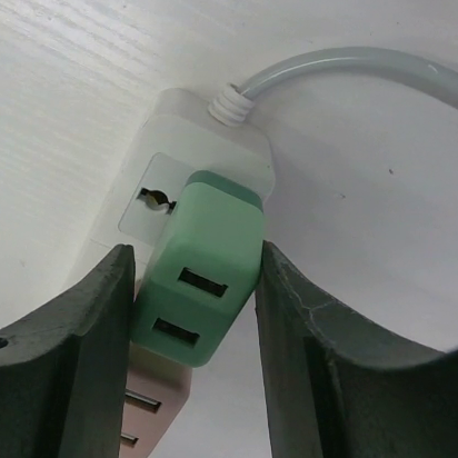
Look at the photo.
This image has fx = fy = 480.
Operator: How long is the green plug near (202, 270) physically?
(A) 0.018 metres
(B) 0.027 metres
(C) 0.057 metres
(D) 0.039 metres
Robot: C
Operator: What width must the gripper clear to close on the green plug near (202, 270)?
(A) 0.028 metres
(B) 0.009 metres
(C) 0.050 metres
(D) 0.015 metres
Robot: A
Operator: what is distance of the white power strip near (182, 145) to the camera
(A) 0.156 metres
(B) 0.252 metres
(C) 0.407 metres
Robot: A
